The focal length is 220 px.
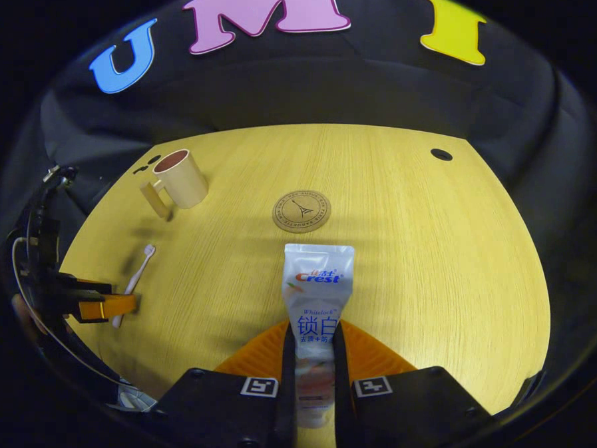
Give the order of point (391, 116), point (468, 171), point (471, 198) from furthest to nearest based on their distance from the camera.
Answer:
point (391, 116) > point (468, 171) > point (471, 198)

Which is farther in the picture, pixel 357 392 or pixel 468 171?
pixel 468 171

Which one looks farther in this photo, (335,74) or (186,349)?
(335,74)

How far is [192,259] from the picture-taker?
0.974 ft

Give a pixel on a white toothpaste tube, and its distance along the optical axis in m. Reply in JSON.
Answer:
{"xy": [317, 298], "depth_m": 0.117}

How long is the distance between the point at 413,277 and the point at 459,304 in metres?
0.081

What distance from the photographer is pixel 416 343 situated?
0.181 m

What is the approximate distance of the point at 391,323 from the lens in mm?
204

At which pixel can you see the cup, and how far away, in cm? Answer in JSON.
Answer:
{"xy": [178, 180], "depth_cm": 32.5}

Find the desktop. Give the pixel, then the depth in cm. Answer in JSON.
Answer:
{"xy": [418, 251], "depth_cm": 26.9}

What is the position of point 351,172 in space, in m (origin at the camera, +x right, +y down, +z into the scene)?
(0.104, -0.115, 0.403)

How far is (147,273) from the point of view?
11.24 inches

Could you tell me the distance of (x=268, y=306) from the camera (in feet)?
0.782

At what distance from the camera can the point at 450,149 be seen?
0.436 metres

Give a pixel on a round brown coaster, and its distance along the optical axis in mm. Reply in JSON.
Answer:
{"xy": [301, 212], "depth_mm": 343}

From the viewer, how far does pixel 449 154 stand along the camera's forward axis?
1.365 ft

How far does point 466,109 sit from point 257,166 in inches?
22.66

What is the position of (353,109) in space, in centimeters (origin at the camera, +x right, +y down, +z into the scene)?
(13.8, -34.4, 48.0)

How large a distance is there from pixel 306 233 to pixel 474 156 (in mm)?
525

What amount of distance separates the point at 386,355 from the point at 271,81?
597 mm

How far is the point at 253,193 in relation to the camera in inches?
15.23
